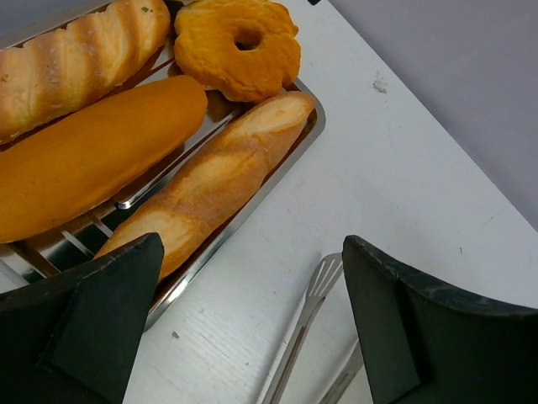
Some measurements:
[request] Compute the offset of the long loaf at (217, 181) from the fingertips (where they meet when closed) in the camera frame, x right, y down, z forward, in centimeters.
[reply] (-3.3, -3.7, 13.3)
